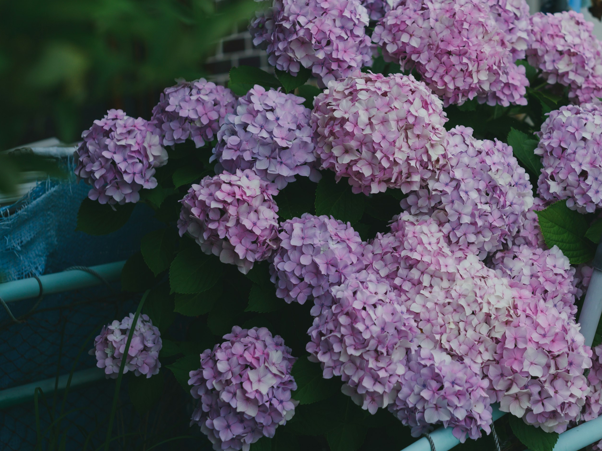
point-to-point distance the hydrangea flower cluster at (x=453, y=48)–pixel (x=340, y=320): 0.43 metres
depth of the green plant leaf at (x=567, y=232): 1.64 metres
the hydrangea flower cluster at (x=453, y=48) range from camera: 1.65 metres
